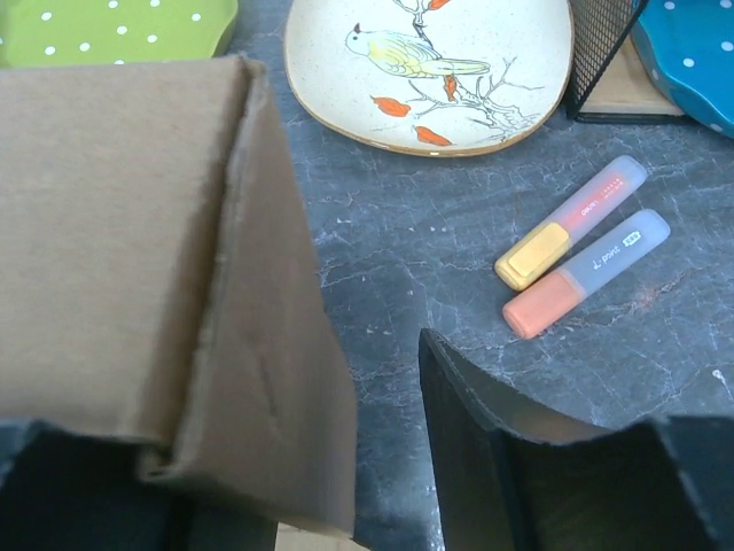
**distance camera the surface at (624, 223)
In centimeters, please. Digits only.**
27.2

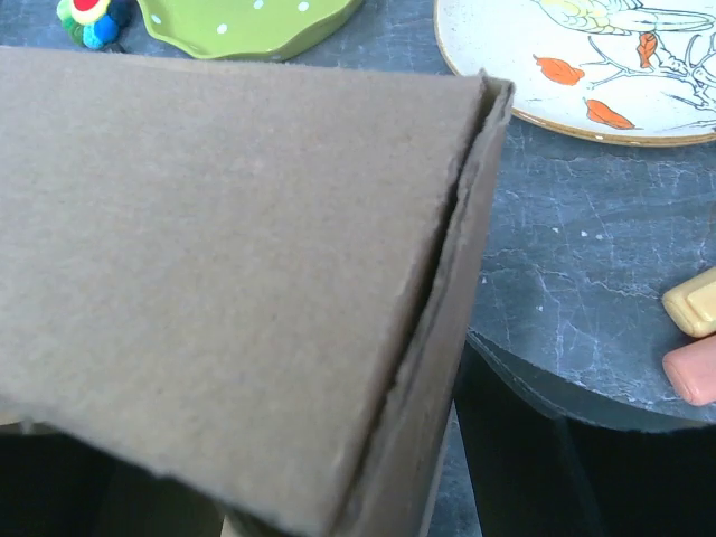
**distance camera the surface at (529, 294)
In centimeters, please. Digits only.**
22.1

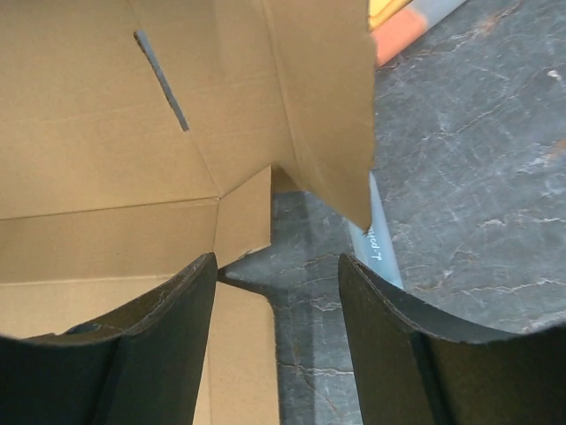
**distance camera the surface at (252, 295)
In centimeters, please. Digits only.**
23.0

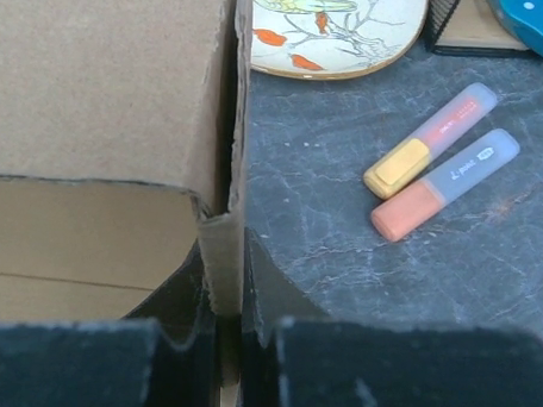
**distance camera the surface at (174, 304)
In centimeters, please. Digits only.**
8.6

